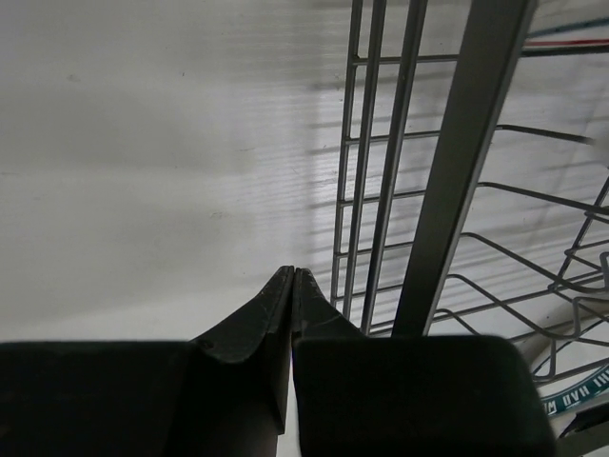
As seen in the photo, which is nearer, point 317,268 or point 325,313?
point 325,313

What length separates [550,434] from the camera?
28 millimetres

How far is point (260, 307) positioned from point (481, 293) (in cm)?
24.6

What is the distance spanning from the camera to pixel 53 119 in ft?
0.45

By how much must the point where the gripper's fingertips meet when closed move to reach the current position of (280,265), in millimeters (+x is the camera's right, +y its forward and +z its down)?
(-9, 62, 1)

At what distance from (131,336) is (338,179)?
144 millimetres

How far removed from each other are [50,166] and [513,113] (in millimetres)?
223

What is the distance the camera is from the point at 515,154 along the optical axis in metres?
0.22

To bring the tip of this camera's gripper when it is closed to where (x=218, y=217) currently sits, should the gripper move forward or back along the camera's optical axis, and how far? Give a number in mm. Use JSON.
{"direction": "forward", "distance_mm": 32}

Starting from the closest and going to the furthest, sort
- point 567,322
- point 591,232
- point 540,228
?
point 540,228
point 591,232
point 567,322

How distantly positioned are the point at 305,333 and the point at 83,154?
122mm

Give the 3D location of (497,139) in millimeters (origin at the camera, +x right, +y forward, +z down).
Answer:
(106, 207, -53)

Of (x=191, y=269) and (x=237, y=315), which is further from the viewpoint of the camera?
(x=191, y=269)

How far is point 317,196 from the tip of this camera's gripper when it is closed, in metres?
0.06

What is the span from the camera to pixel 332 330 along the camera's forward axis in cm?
8.3

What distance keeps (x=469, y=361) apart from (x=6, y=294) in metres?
0.21

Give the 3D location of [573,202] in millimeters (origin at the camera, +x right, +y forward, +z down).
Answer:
(183, 253, -22)

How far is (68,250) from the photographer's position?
0.17 m

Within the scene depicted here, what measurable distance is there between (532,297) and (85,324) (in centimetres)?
33.1

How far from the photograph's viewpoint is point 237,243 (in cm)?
19.4

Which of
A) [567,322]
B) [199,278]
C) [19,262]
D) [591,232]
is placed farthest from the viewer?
[567,322]

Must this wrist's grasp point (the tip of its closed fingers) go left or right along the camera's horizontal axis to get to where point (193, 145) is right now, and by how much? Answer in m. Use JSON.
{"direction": "left", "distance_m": 0.042}

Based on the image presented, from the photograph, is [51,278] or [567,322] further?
[567,322]

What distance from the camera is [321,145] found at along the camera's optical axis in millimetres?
176

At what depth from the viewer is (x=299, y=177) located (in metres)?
0.18

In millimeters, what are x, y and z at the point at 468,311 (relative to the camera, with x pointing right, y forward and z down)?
(129, 297, 62)

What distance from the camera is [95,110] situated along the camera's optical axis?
13.9 centimetres
